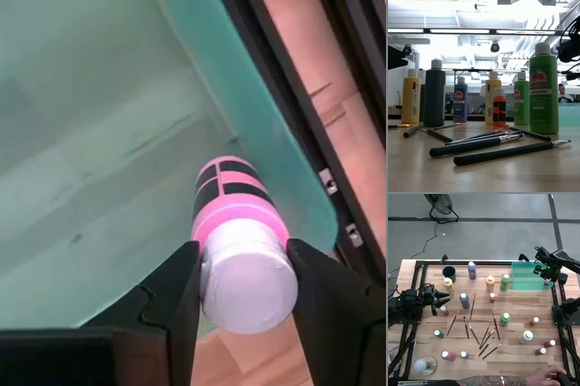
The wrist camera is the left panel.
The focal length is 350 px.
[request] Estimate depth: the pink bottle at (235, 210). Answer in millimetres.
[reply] About 105 mm.
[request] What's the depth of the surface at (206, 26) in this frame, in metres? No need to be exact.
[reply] About 0.18 m.
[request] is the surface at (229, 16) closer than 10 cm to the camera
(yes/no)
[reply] No.
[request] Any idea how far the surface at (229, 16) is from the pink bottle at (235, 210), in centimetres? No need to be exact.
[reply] About 11 cm.
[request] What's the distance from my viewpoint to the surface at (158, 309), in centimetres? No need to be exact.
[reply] About 6 cm.
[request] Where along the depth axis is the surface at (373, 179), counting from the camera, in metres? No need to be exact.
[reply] About 0.21 m.
